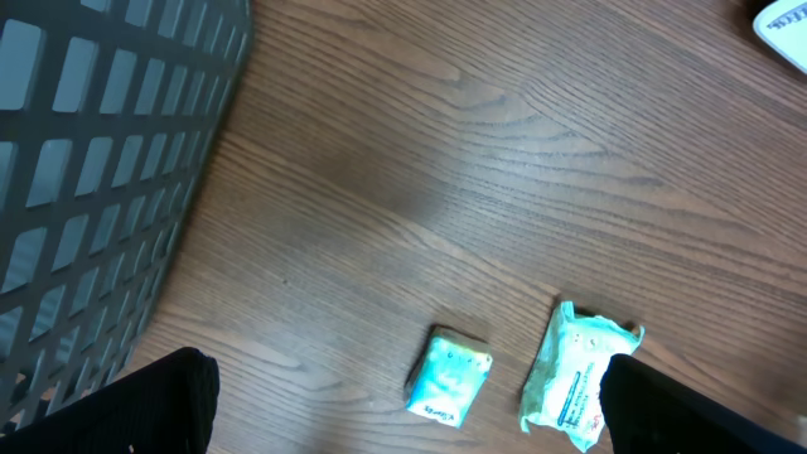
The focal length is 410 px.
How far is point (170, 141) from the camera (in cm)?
22.4
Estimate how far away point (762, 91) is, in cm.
31.1
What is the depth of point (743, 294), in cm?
35.0
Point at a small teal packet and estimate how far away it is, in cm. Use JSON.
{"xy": [452, 370], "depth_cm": 33.7}
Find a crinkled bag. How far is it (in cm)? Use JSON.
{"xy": [584, 339], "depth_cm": 33.5}
